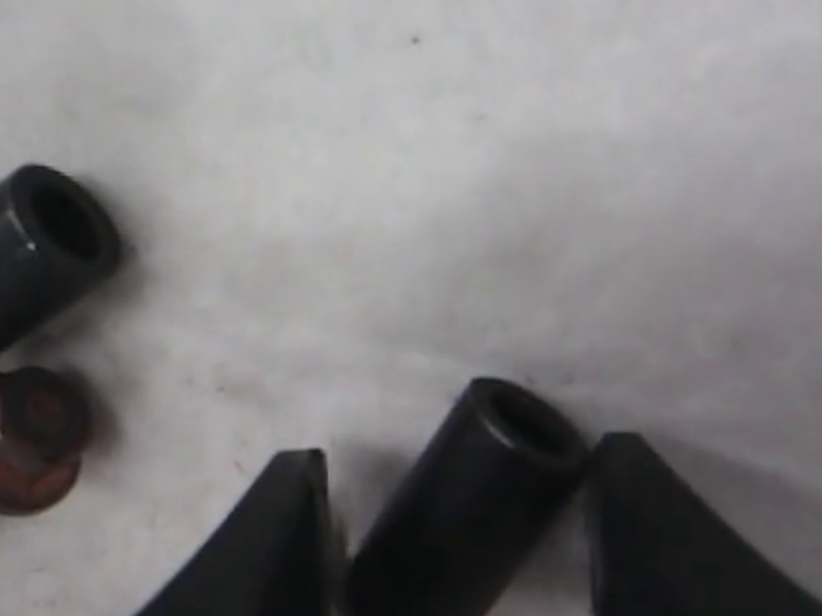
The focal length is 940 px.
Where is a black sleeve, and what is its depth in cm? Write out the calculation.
Location: (456, 532)
Opposite edges: (398, 490), (517, 571)
Size in pixels = sqrt((517 - 398)^2 + (571 - 490)^2) = 144 px
Real size ≈ 1.7 cm
Distance = focal length * real size / size in pixels = 940 * 1.7 / 144 = 11.1 cm
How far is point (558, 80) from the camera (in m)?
0.11
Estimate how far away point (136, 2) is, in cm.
12.1
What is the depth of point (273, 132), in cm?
12.0
